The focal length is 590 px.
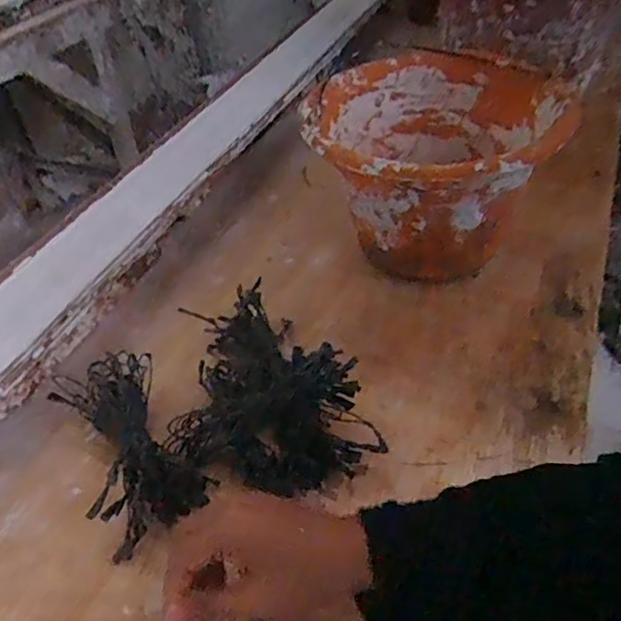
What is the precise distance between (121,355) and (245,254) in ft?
0.689

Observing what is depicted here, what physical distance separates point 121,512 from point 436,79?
20.97 inches

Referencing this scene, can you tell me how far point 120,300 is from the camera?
0.631 metres

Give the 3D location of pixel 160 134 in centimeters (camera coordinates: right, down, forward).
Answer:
(-58.4, -68.4, 228.4)

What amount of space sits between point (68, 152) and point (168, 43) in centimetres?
54.5

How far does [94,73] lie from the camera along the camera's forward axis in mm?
1725

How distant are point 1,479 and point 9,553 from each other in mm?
67

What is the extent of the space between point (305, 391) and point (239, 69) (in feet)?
6.344

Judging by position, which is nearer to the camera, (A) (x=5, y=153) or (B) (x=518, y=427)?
(B) (x=518, y=427)

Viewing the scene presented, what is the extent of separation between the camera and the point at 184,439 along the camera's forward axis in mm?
477

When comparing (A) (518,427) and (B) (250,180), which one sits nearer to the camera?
(A) (518,427)

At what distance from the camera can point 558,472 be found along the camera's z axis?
0.399 metres

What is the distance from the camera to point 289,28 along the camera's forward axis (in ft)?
6.267

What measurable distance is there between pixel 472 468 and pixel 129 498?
0.859ft

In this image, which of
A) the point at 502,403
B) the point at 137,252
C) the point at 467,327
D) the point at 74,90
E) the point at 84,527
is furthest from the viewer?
the point at 74,90

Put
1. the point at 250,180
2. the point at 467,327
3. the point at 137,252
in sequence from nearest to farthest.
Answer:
1. the point at 467,327
2. the point at 137,252
3. the point at 250,180

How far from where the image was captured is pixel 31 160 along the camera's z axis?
7.227ft

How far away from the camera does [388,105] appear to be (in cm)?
66.2

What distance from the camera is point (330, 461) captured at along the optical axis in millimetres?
455

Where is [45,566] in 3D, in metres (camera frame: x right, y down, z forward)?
(-0.193, 0.186, 0.427)

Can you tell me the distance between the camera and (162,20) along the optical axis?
2060mm

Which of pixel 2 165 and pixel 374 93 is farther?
pixel 2 165

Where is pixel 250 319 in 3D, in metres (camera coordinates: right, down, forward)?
(-0.057, 0.008, 0.562)
